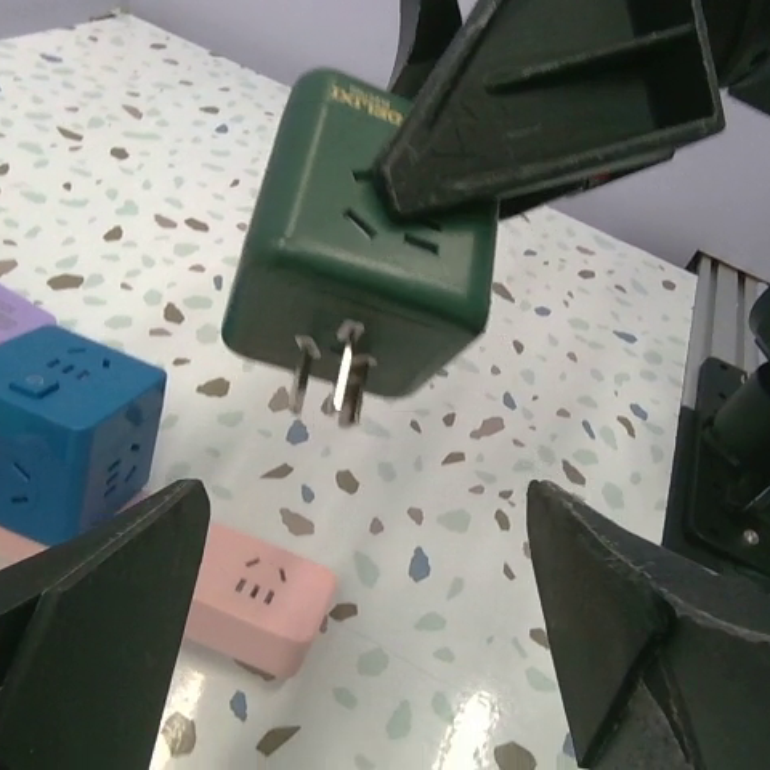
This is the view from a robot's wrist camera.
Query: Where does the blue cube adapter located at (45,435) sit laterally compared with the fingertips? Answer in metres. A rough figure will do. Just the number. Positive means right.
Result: -0.11
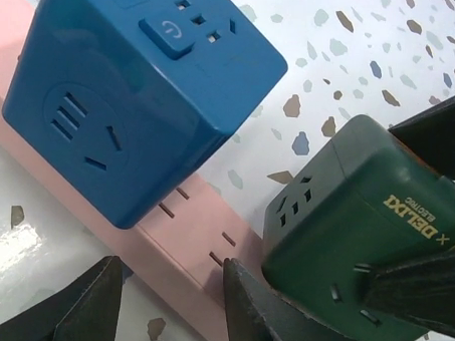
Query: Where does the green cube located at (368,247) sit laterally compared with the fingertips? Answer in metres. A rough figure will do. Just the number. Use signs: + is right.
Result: 0.06
